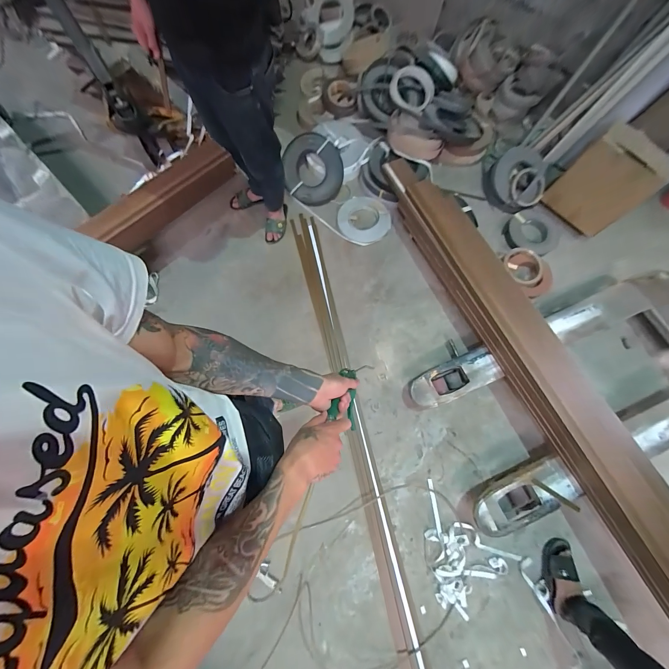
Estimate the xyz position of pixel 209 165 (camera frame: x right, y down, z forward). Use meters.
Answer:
(-0.494, -0.667, 1.113)

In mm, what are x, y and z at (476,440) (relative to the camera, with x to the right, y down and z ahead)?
(644, 478, 1277)

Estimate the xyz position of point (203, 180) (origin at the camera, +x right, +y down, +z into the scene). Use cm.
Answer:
(-50.8, -59.9, 109.9)

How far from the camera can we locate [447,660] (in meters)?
1.050

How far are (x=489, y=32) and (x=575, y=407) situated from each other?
1.897 metres

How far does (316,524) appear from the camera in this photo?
3.787ft

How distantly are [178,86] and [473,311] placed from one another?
1.756 metres

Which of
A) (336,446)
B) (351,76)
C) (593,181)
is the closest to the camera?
(336,446)

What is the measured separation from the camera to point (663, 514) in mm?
1075

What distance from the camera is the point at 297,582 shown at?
1060mm

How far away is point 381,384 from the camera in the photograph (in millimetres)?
1284

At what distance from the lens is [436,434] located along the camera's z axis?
4.177 ft

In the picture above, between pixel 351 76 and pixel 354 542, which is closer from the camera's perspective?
pixel 354 542

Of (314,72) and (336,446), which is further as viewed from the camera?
(314,72)

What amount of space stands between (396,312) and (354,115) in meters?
1.118

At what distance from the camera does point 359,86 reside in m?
1.493

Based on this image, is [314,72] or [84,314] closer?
[84,314]

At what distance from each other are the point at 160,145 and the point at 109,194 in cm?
48.6

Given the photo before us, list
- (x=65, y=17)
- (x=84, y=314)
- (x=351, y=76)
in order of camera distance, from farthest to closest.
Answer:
(x=351, y=76) → (x=65, y=17) → (x=84, y=314)

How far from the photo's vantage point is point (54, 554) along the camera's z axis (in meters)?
0.174

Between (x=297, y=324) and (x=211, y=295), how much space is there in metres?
0.432

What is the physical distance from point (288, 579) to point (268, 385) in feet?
3.482

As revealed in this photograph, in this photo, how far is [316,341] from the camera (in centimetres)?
140.6
